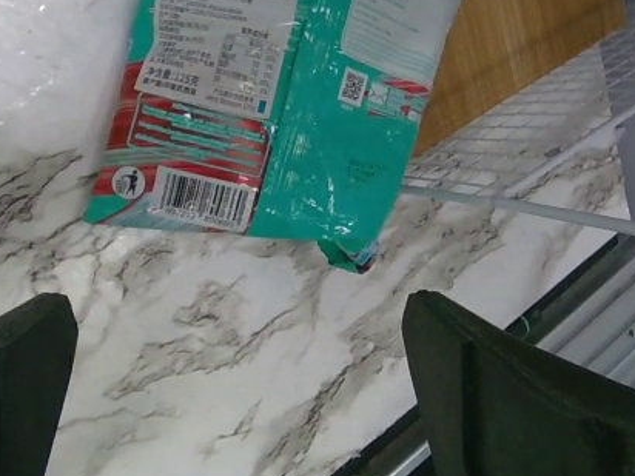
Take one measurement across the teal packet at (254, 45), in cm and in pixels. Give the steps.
Physical size ≈ 11.6 cm
Endpoints: (135, 18), (431, 87)
Apparent size = √((431 - 135)² + (87 - 18)²) = 304 px
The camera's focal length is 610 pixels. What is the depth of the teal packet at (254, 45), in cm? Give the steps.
Depth = focal length × physical size / apparent size = 610 × 11.6 / 304 = 23.3 cm
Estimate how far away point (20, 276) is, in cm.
22.5
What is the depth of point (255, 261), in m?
0.271
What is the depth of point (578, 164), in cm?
36.4
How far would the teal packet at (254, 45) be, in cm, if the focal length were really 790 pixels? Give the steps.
Depth = focal length × physical size / apparent size = 790 × 11.6 / 304 = 30.1 cm
